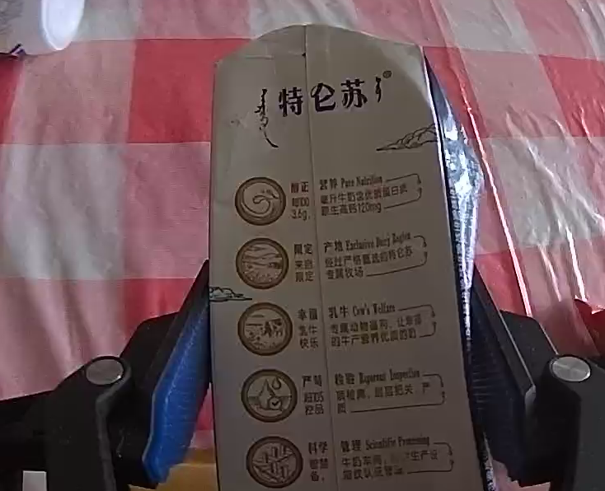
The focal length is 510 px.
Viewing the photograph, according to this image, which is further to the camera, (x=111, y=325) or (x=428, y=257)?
(x=111, y=325)

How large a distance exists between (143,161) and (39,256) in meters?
0.06

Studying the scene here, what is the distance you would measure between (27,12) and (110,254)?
0.359 feet

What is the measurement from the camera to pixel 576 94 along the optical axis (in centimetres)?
25.2

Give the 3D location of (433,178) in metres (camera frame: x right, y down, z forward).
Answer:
(0.029, -0.015, 0.110)

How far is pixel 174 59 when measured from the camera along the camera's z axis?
0.21m

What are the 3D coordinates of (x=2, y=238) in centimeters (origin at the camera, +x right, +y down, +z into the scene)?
(-11.8, 0.3, 17.5)

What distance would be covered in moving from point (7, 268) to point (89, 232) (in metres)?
0.04

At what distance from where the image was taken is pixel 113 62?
0.21 m

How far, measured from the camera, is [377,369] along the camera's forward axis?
10.3 cm

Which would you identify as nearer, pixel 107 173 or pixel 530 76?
pixel 107 173

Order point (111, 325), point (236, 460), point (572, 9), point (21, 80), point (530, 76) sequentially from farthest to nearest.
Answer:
point (572, 9), point (530, 76), point (21, 80), point (111, 325), point (236, 460)

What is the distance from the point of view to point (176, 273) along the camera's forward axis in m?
0.18

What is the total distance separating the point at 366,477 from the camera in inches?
3.86

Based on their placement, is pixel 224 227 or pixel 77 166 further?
pixel 77 166

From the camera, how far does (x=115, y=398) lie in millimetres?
83

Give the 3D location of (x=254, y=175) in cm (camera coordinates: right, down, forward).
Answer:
(-1.1, -1.6, 11.8)

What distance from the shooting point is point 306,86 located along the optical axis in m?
0.12

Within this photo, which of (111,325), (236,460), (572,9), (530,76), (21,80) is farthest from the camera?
(572,9)

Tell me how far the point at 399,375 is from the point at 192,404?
4.2 centimetres

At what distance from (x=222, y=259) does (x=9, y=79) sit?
0.16 m

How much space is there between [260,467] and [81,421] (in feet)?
0.14

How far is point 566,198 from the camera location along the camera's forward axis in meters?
0.23
